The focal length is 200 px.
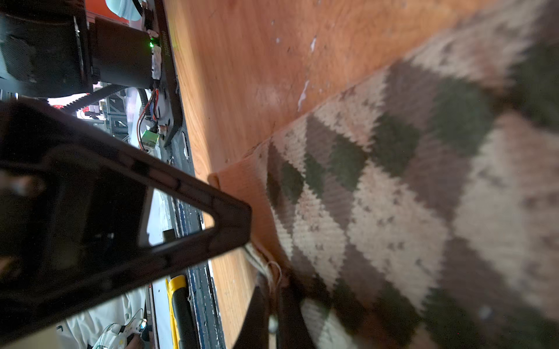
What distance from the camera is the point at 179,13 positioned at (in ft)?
0.643

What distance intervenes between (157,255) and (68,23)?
23.4 centimetres

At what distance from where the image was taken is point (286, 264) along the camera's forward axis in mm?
86

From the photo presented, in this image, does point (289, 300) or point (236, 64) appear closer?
point (289, 300)

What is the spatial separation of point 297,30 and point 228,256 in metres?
0.140

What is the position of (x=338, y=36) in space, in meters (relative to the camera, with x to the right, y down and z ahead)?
(0.024, -0.045, 0.071)

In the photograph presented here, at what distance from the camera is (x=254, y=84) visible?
110 millimetres

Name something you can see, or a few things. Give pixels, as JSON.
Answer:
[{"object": "beige-olive argyle fabric sock", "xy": [393, 196]}]

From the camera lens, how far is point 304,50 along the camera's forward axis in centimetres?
8.3

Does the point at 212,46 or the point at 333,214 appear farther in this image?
the point at 212,46

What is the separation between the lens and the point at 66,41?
179 millimetres

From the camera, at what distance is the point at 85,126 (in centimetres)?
6.1

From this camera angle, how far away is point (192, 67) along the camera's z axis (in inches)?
7.00

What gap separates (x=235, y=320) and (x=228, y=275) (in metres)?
0.030

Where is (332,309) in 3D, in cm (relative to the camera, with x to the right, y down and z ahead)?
(2.1, 4.6, 6.9)

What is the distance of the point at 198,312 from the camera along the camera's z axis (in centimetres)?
21.1

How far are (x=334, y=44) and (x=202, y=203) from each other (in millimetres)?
75

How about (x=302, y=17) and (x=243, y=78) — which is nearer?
(x=302, y=17)
